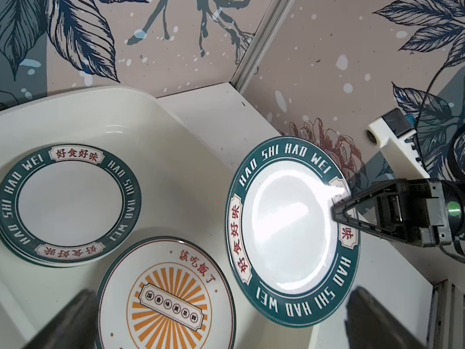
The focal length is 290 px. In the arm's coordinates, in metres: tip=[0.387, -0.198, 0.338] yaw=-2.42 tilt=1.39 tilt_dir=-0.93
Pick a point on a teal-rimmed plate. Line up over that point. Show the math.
Teal-rimmed plate: pixel (67, 198)
Going straight down, the gripper lands: below the image
Gap right in the image ~ -0.106 m
Gap up in the image ~ 0.236 m
Image right, in the arm's axes = (cos(yaw), sin(yaw)) = (cos(-2.42), sin(-2.42)) = (-0.751, -0.661)
Image up, in the arm's axes = (-sin(yaw), cos(yaw)) = (0.661, -0.751)
Move = gap right * image right + gap up * image up = -0.106 * (-0.751, -0.661) + 0.236 * (0.661, -0.751) = (0.236, -0.107) m
New position = tip + move = (0.387, -0.198) + (0.236, -0.107) = (0.623, -0.305) m
Distance to move = sqrt(0.236**2 + (-0.107)**2) = 0.259 m
Lined up to begin with (within 0.02 m)? 0.259 >= 0.02, so no
